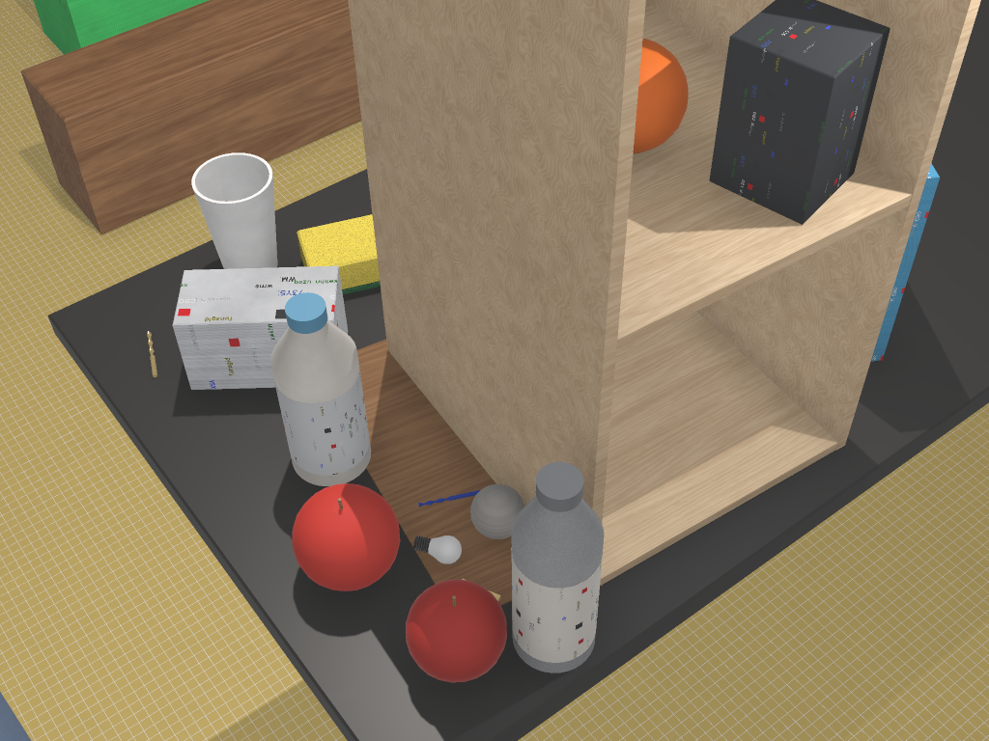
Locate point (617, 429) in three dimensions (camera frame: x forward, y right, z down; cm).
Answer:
(104.0, 10.3, 5.0)

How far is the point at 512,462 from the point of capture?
0.962 metres

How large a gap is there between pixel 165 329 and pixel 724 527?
53.4cm

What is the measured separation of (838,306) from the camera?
3.121 feet

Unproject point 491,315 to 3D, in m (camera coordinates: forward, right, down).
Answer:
(0.875, -0.002, -0.038)

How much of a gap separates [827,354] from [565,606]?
1.038 ft

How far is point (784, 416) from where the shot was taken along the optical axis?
1.047 m

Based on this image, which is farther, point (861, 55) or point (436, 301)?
point (436, 301)

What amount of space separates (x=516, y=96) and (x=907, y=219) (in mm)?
310

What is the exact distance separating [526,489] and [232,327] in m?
0.284

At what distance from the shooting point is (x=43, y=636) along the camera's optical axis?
5.987 feet

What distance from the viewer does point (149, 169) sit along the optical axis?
239.8cm

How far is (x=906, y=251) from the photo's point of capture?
1.006m

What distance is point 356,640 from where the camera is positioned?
92.2 centimetres

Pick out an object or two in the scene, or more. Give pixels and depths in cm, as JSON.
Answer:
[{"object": "cup", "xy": [240, 219], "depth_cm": 111.4}, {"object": "bottle", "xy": [555, 572], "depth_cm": 80.5}]

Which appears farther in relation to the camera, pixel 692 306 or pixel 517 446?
pixel 517 446

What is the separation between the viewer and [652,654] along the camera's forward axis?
1790mm

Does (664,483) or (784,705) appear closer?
(664,483)
